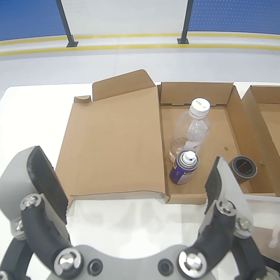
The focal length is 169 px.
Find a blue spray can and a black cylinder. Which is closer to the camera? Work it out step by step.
Blue spray can: at (184, 166), depth ≈ 31.5 cm
Black cylinder: at (243, 166), depth ≈ 35.0 cm
Compare the depths: 31.5 < 35.0
Closer: blue spray can
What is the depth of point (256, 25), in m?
1.98
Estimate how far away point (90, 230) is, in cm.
35.7
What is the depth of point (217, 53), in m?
2.01
